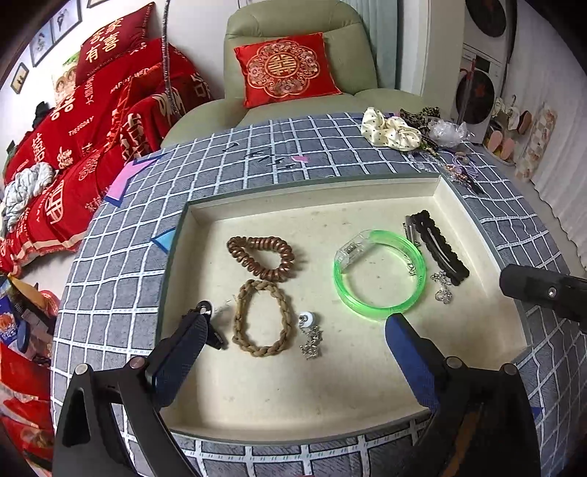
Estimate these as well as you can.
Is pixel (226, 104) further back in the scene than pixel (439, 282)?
Yes
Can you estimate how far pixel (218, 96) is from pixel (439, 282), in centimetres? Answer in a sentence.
A straight line from pixel (439, 282) to pixel (218, 96) would be 167.5 centimetres long.
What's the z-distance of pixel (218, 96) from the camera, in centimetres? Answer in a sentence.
Seen from the camera, pixel (218, 96) lies at a depth of 123.9 centimetres.
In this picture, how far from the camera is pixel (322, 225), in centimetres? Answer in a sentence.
Pixel (322, 225) has a depth from the camera of 22.0 centimetres.
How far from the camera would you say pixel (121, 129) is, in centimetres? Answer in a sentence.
Pixel (121, 129) lies at roughly 57.5 centimetres from the camera.
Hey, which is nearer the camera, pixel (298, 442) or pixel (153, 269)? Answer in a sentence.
Measured from the camera, the closer of pixel (298, 442) and pixel (153, 269) is pixel (298, 442).
